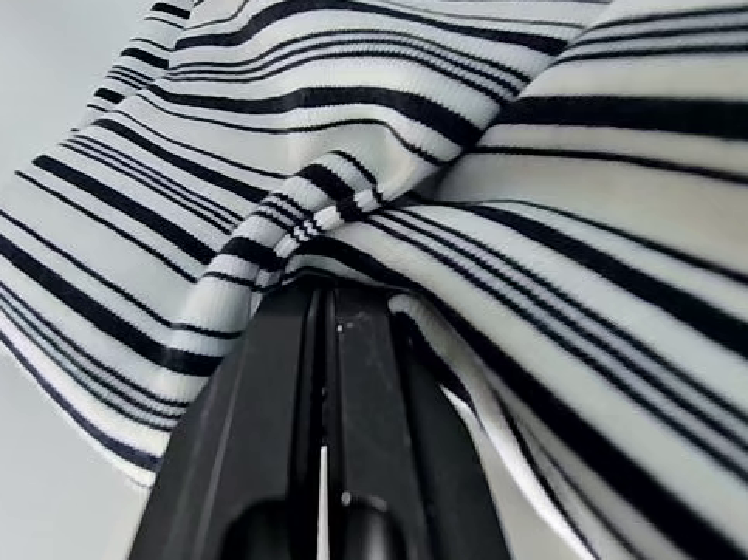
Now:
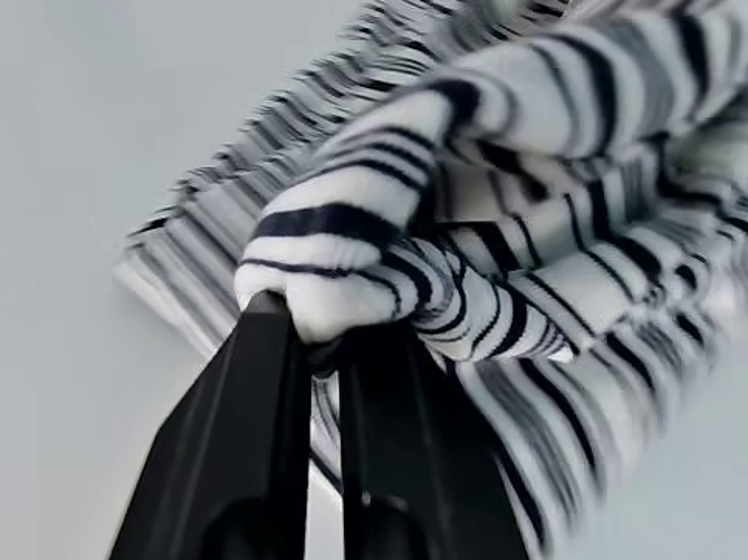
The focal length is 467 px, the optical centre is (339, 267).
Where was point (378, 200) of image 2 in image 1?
moved
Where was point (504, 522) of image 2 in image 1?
on the gripper
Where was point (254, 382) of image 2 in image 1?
on the gripper
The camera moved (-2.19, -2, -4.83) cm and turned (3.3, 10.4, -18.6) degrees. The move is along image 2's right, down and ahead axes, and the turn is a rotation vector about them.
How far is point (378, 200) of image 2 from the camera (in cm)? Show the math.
Same point in image 1: it moved, so can't triangulate
Estimated depth ≈ 6.9 cm
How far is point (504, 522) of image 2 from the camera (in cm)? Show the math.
Same point in image 1: it moves with the camera, so can't triangulate
Estimated depth ≈ 5.3 cm
